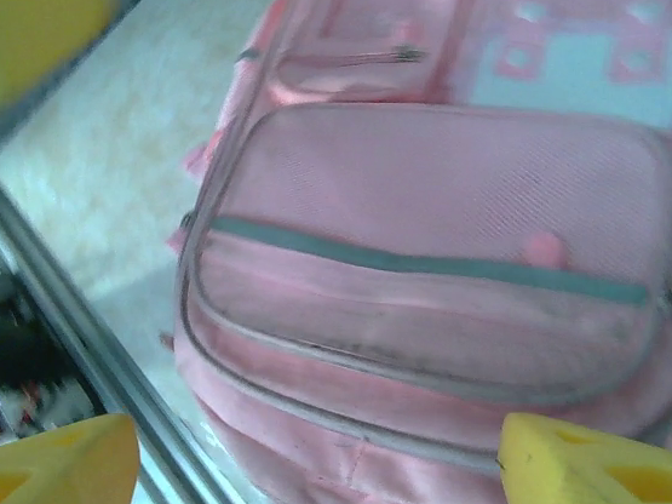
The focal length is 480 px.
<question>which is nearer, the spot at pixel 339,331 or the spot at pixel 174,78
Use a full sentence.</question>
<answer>Checking the spot at pixel 339,331 against the spot at pixel 174,78, the one with less depth is the spot at pixel 339,331.</answer>
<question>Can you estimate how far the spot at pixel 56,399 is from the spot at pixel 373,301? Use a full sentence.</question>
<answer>Between the spot at pixel 373,301 and the spot at pixel 56,399, the distance is 32.2cm.</answer>
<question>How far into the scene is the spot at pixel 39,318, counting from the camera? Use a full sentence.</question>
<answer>The picture puts the spot at pixel 39,318 at a depth of 42.4cm.</answer>
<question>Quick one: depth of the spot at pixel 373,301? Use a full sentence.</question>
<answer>From where the picture was taken, the spot at pixel 373,301 is about 21.8cm away.</answer>
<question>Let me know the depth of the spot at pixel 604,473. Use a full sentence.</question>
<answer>The spot at pixel 604,473 lies at roughly 6.9cm from the camera.</answer>
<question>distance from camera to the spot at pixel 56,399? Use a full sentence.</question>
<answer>The range from the camera to the spot at pixel 56,399 is 38.8cm.</answer>
